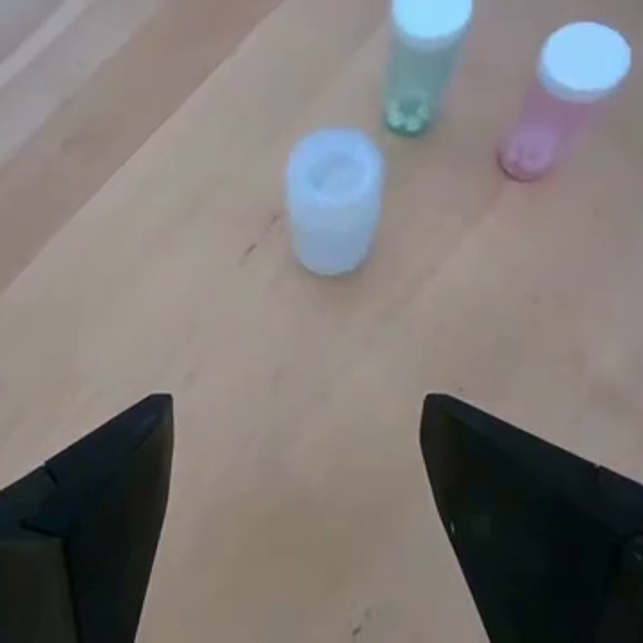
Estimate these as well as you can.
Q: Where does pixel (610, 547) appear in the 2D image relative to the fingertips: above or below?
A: below
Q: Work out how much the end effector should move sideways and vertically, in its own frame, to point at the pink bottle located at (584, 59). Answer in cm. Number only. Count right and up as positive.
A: +10.1, +7.3
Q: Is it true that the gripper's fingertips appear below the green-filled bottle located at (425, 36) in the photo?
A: yes
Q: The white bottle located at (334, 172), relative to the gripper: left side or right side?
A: right
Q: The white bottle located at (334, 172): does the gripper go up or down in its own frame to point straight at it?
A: up
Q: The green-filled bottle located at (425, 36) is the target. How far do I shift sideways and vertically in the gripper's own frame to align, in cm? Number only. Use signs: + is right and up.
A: +5.2, +8.2
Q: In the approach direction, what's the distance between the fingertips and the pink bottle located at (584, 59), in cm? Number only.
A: 10.8
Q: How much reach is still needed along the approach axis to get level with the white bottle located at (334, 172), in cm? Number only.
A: 9.9
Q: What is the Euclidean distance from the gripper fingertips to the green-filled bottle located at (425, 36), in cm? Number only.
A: 15.6
